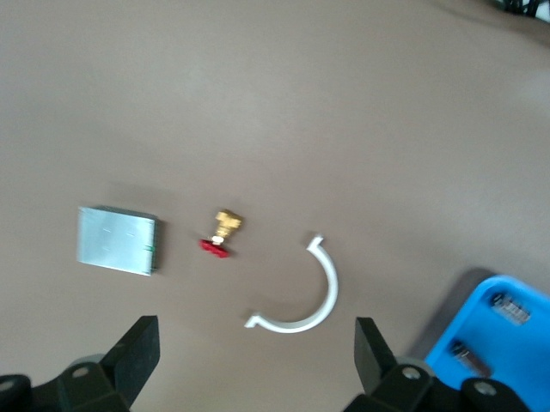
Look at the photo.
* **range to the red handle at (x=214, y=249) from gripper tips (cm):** 37.7
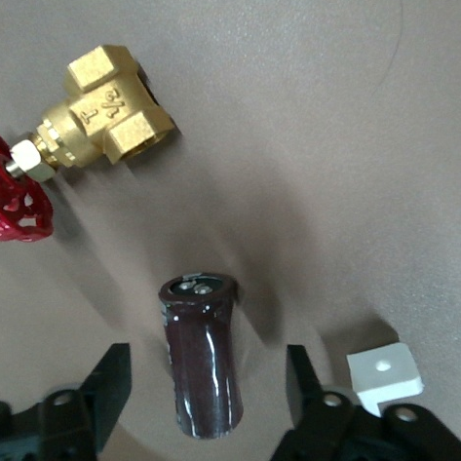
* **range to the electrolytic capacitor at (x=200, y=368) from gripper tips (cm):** 2.7
